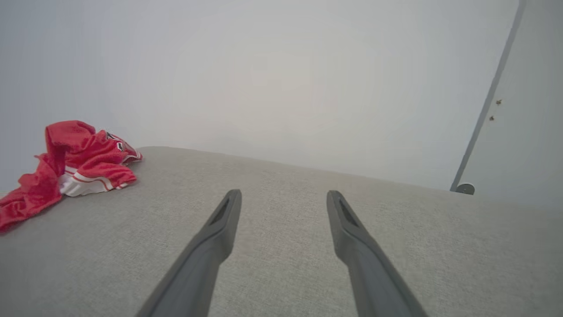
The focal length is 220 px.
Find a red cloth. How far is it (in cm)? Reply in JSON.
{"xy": [82, 168], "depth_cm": 33.5}
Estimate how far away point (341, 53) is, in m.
0.497
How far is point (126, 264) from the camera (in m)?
0.236
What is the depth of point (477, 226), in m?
0.272
